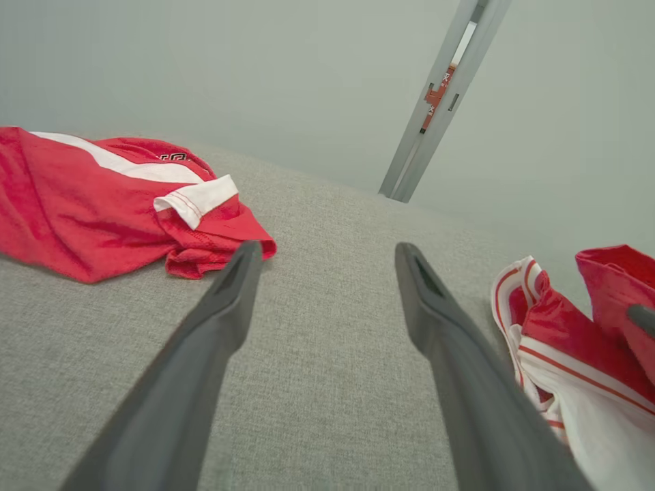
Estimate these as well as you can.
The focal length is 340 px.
Query: Quick one: depth of the spot at pixel (284, 224)?
Result: That's 32.7 cm.
Query: How much distance separates the camera from the garment seen at (570, 327)?
Result: 25.2 cm, roughly.
Query: Distance from the spot at pixel (435, 38) to the spot at pixel (360, 279)?
Result: Estimated: 56.8 cm.
